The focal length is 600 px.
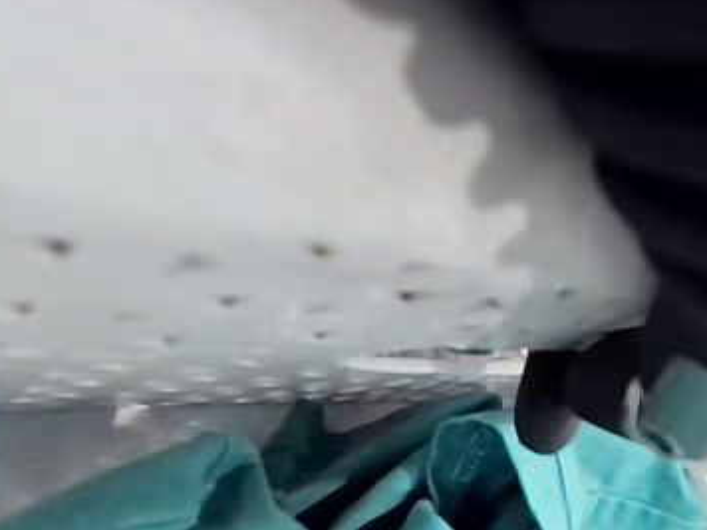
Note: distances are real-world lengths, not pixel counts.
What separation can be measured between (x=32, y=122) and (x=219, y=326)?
3.6 centimetres

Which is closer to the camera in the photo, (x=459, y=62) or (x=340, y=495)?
(x=459, y=62)

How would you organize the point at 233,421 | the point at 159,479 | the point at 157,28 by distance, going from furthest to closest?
1. the point at 233,421
2. the point at 159,479
3. the point at 157,28

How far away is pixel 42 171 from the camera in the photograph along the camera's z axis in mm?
44

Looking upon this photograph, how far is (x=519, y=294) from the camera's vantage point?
2.56 inches

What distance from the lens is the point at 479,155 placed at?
51 millimetres

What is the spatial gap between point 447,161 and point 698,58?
2.0cm

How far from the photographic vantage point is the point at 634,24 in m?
0.043

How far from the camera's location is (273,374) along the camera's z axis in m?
0.107

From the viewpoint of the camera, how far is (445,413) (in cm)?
13.2

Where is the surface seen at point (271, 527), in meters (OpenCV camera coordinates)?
(-0.016, 0.051, 0.116)

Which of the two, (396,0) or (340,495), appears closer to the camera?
(396,0)

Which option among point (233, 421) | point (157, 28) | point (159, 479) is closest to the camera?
point (157, 28)

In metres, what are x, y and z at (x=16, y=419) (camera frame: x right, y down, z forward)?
(-0.064, 0.031, 0.128)

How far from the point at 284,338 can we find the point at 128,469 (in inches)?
2.42

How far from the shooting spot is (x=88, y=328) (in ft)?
0.235

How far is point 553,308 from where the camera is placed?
69 mm

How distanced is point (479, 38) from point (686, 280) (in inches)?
1.24

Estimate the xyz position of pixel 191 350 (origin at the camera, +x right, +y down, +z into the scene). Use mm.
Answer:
(-21, 12, 84)

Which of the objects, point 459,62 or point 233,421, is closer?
point 459,62

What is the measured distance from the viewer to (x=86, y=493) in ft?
0.377

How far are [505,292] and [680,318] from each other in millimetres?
19
